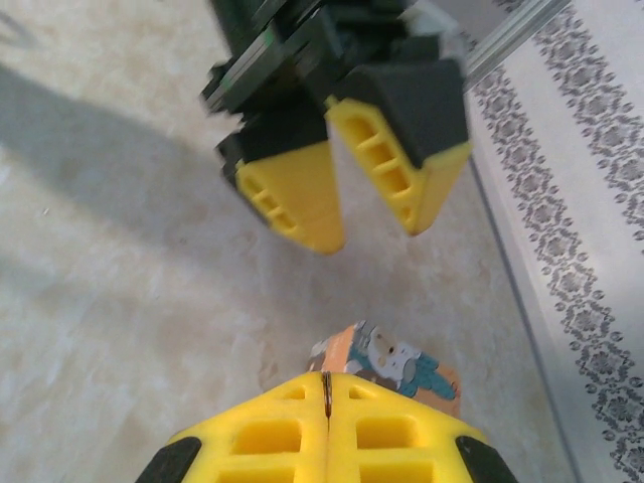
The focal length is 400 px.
* **the box seen at (403, 367) camera range:** 0.343 meters.
* **lens-to-point (588, 448) distance:** 0.541 meters.
* **d(the box seen at (403, 367), the key seen at (326, 394)):** 0.283 meters.
